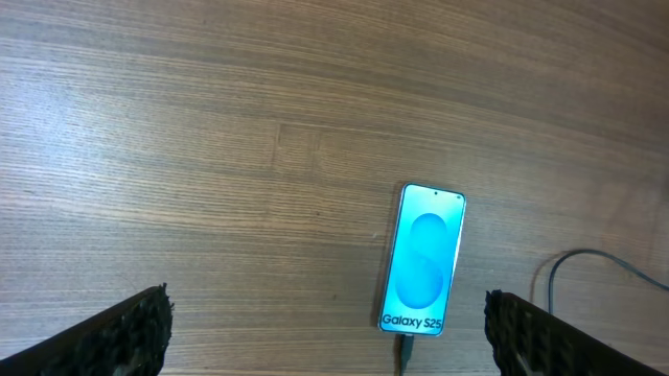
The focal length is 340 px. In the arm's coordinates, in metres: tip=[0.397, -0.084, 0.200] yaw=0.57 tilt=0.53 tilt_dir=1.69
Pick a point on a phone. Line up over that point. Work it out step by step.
Phone: at (431, 215)
Spot straight below the gripper: (274, 229)
Gap right in the image ≈ 0.151 m
Gap up in the image ≈ 0.011 m
Image right, in the arm's axes = (cos(yaw), sin(yaw)) = (cos(0.57), sin(0.57)) = (0.842, 0.540)
Image up, in the arm's axes = (-sin(yaw), cos(yaw)) = (-0.540, 0.842)
Move = gap right · image right + gap up · image up = 0.151 · (0.842, 0.540) + 0.011 · (-0.540, 0.842) = (0.121, 0.091) m
Goal = tip + move = (0.397, -0.084) + (0.121, 0.091) = (0.518, 0.007) m
Length of the move = √(0.121² + 0.091²) = 0.151 m
Already lined up (within 0.02 m)? 0.151 ≥ 0.02, so no
